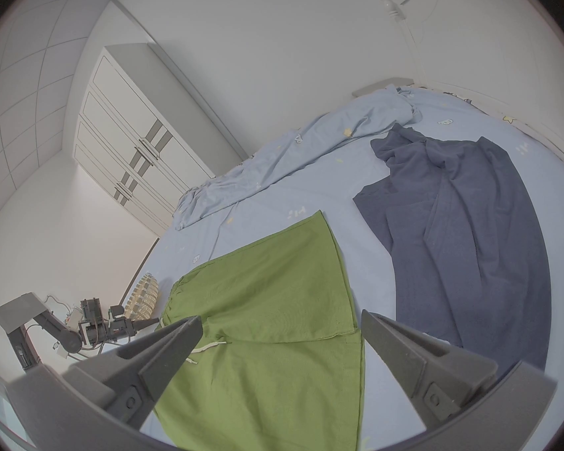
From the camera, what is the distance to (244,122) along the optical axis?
1449 mm

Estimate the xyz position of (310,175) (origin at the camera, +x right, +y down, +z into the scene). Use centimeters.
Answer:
(9.2, -16.1, 53.4)

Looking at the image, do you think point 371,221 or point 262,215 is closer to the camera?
point 371,221

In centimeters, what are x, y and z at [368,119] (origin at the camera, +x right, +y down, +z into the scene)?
(29.9, -36.8, 50.2)

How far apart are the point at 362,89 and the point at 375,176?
4.031ft

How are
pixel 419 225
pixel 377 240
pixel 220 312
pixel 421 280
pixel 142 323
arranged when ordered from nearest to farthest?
pixel 421 280 < pixel 419 225 < pixel 377 240 < pixel 220 312 < pixel 142 323

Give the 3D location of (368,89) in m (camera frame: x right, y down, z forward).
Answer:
(0.622, -0.977, 0.966)

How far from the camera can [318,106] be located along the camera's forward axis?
1.276 m

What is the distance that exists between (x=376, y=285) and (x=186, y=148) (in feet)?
4.731

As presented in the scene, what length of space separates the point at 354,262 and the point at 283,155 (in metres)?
0.514

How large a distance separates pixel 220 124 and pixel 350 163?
1508 mm

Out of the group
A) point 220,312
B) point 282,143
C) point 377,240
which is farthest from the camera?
point 282,143

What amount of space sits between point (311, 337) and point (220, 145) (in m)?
1.664

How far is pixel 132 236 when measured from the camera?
197.6cm

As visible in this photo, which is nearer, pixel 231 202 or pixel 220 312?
pixel 220 312

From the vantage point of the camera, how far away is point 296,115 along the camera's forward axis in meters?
1.363

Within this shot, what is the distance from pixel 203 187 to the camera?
42.30 inches

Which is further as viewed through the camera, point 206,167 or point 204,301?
point 206,167

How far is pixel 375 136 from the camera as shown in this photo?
490 mm

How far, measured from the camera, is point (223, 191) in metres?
0.794

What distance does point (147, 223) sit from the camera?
6.188 feet

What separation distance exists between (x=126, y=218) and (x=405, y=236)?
2780mm

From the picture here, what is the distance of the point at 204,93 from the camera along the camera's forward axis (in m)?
1.256
